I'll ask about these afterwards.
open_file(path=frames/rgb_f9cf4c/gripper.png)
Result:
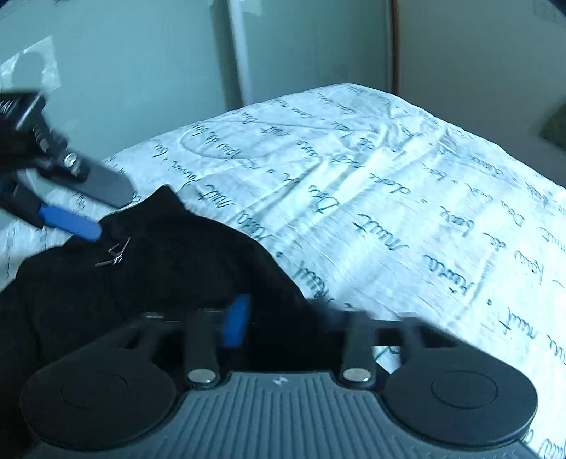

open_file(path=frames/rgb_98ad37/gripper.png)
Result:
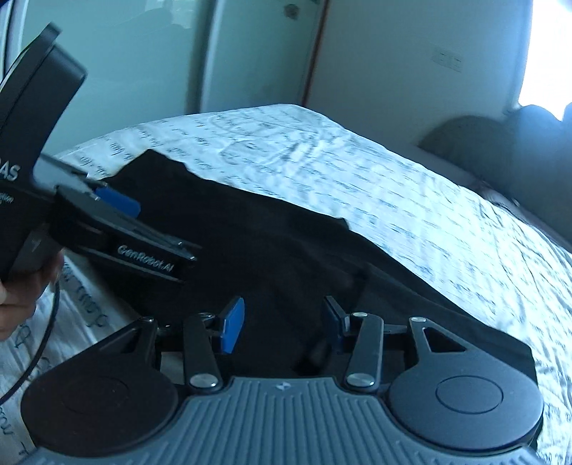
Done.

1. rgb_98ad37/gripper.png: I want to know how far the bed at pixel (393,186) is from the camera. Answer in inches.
18.8 in
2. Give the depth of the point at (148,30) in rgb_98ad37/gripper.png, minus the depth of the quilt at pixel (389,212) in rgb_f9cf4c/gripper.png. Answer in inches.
15.3 in
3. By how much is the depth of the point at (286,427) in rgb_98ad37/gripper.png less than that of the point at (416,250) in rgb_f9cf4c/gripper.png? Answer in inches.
5.6 in
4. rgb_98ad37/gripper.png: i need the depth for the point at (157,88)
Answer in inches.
31.2 in
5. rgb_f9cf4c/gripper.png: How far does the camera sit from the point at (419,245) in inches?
7.5 in
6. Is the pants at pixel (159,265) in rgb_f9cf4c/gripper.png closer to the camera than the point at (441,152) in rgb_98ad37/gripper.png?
yes
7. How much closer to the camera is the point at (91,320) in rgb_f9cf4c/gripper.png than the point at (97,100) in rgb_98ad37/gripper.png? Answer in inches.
19.2 in
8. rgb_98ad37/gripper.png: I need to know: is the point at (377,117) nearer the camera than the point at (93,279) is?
no
